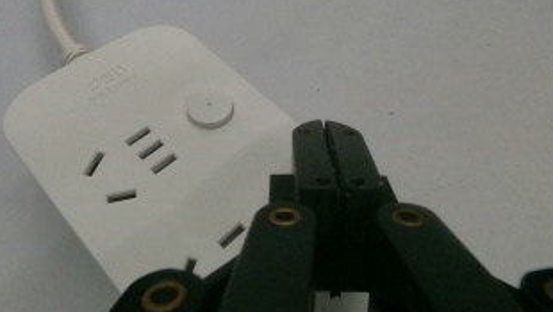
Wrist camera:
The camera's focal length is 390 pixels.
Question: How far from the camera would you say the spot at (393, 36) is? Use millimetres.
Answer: About 188 millimetres

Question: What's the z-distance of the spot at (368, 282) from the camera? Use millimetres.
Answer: About 81 millimetres

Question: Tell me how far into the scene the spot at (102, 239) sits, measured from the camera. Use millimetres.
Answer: About 100 millimetres

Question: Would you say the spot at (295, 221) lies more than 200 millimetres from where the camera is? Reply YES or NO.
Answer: NO

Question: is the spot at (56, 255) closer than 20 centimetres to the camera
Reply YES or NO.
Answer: YES

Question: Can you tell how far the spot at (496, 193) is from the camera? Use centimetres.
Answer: About 14.8 centimetres

